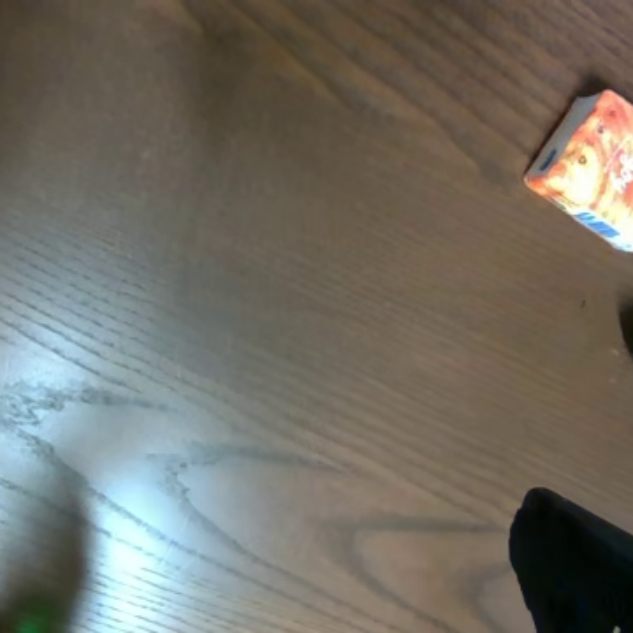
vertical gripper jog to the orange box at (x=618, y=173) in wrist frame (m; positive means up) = 0.013
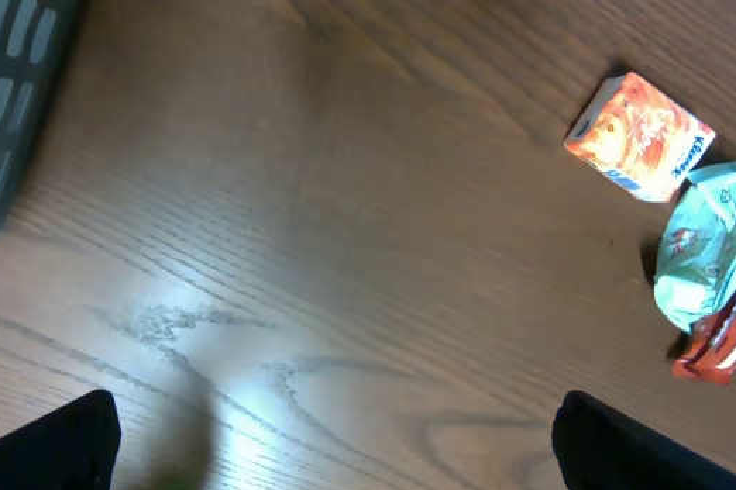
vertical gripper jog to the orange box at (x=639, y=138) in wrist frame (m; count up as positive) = 0.013
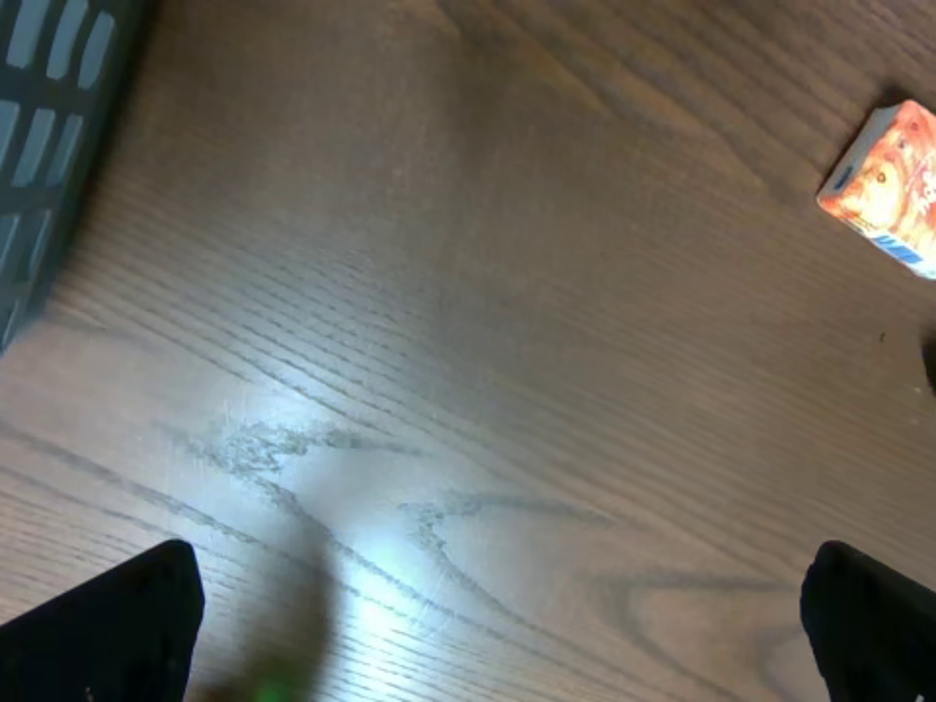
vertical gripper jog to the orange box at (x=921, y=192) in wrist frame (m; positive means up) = 0.013
